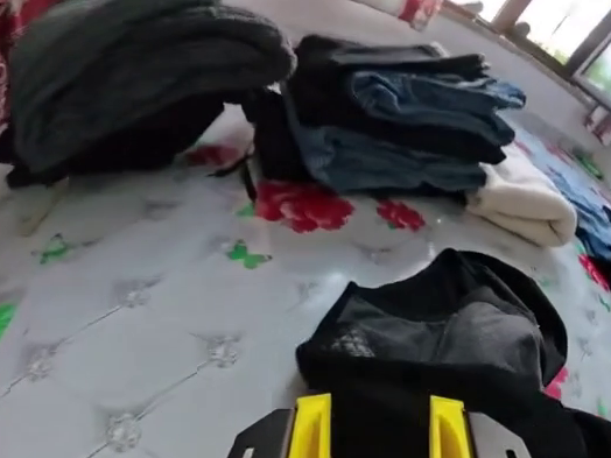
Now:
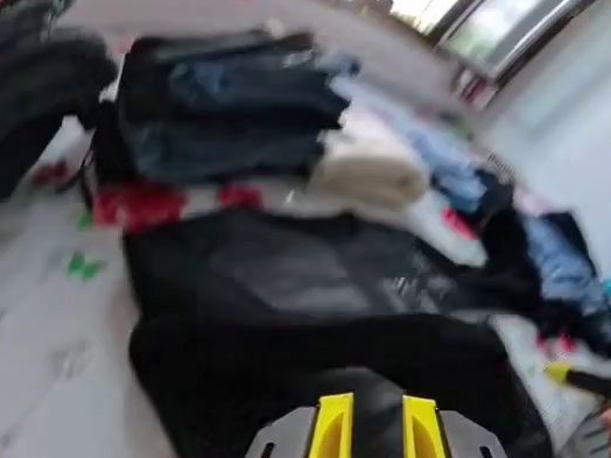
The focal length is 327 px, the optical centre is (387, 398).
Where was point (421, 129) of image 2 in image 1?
[557, 166]
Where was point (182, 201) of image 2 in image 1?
[346, 209]
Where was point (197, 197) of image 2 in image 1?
[360, 208]
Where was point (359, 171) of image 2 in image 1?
[513, 206]
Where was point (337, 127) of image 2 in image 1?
[497, 159]
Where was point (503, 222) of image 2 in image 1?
out of view
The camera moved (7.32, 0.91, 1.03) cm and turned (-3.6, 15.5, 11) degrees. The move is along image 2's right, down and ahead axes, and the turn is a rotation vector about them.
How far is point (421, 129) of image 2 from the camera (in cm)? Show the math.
Match in image 1: (557, 166)
Lens distortion: too large to triangulate
Depth by eye ≈ 128.1 cm
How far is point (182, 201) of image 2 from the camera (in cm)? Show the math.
Match in image 1: (346, 209)
Lens distortion: too large to triangulate
Depth by eye ≈ 38.1 cm
